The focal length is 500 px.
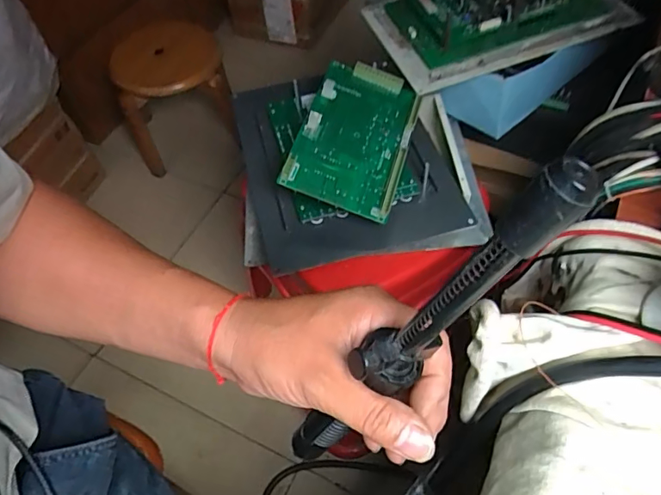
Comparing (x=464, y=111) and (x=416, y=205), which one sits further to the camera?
(x=464, y=111)

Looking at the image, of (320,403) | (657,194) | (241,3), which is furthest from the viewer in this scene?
(241,3)

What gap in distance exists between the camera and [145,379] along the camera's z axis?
1005mm

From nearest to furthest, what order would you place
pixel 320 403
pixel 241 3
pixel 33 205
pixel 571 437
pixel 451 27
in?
1. pixel 320 403
2. pixel 571 437
3. pixel 33 205
4. pixel 451 27
5. pixel 241 3

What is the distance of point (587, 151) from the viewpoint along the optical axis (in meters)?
0.482

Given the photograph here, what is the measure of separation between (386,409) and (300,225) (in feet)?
1.067

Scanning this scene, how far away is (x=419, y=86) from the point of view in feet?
2.081

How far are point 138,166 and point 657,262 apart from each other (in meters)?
1.271

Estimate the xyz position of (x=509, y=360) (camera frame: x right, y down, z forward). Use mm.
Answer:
(119, 76, 335)

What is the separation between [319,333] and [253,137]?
43.9cm

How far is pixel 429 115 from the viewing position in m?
0.674

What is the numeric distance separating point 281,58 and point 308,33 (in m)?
0.153

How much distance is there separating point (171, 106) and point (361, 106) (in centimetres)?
98.4

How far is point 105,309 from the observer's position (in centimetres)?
30.7

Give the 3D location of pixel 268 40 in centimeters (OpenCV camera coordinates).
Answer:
(-18.7, -63.0, 153.0)

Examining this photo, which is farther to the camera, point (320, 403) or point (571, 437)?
point (571, 437)

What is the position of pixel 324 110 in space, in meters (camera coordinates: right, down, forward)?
(-0.006, -0.155, 0.569)

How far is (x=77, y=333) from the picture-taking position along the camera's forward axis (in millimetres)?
327

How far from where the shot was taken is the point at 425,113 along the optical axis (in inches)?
26.23

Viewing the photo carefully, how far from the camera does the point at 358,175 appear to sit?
0.535 m

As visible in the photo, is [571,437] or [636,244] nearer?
[571,437]

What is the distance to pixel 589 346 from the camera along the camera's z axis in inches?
12.27

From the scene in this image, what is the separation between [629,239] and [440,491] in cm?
24.8
